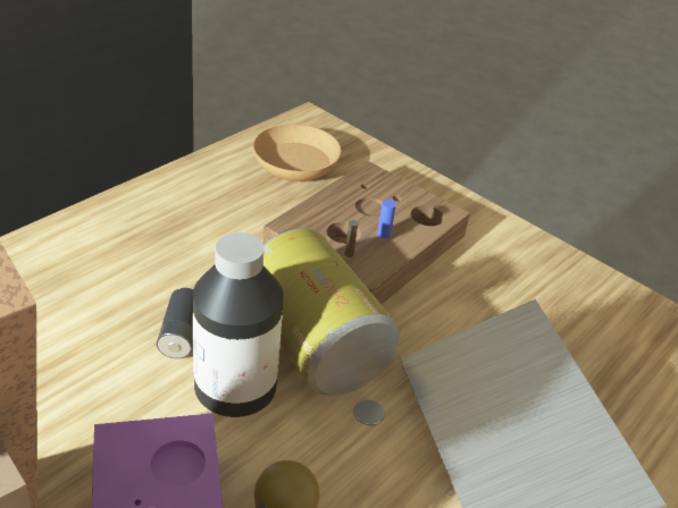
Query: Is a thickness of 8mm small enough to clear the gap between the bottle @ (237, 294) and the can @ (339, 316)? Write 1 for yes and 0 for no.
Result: 0
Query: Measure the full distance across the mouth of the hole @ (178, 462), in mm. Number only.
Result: 33
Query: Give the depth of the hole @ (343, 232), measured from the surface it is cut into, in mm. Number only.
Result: 17
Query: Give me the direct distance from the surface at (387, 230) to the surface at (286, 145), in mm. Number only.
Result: 194
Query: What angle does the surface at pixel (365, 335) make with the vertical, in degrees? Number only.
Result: 0
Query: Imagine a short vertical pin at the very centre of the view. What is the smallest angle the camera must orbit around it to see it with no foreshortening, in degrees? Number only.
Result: 39
